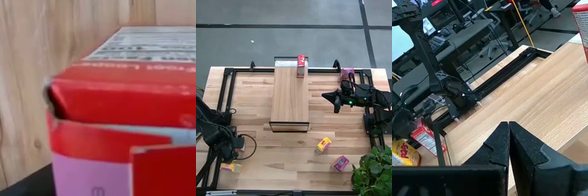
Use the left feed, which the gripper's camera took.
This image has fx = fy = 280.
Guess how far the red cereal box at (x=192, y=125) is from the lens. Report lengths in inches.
1.7in

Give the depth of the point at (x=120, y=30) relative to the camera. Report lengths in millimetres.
150mm

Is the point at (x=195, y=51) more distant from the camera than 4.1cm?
yes

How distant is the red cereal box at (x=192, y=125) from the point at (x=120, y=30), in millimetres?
114mm

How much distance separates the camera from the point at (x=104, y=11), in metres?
0.157m

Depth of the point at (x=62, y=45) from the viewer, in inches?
6.5in

